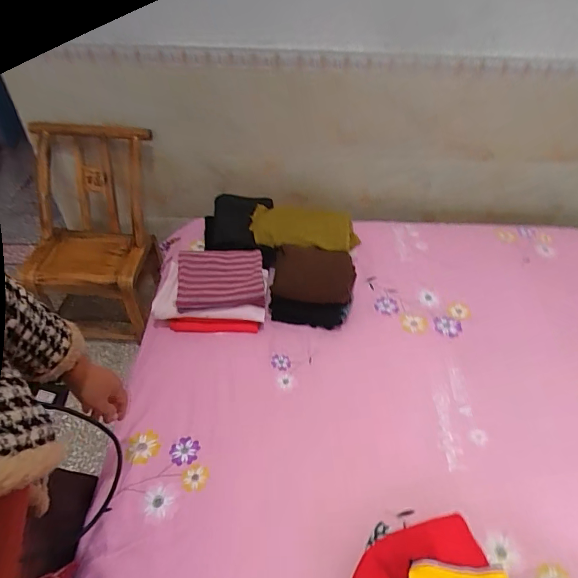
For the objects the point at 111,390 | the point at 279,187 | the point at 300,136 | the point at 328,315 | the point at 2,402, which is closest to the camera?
the point at 2,402

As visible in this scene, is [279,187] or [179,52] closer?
[179,52]

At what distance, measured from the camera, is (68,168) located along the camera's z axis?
149.3 cm

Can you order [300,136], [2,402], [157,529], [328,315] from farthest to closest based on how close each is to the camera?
[300,136] → [328,315] → [157,529] → [2,402]

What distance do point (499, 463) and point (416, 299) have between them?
444mm

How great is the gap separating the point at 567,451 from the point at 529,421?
81mm

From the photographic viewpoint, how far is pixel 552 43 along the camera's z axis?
1215 millimetres

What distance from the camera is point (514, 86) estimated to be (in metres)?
1.324

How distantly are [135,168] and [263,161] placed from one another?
1.511 feet

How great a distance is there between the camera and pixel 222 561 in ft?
2.289

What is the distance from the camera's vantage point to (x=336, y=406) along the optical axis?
889mm

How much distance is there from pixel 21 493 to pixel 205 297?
674 millimetres

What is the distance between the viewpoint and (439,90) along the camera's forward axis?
1.341 m

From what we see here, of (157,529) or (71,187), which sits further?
(71,187)

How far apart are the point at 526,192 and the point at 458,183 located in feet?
0.803

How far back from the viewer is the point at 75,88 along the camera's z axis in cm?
133.1

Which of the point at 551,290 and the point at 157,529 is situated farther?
the point at 551,290

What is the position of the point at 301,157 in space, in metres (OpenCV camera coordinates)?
(0.044, -0.467, 1.469)

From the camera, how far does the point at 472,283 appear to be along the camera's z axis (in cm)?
114.3

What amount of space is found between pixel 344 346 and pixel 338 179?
793mm

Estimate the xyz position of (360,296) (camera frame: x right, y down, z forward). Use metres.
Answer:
(0.191, 0.021, 1.100)

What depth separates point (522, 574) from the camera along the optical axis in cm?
68.0

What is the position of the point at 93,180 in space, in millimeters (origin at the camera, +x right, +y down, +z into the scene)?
(-643, -358, 1360)
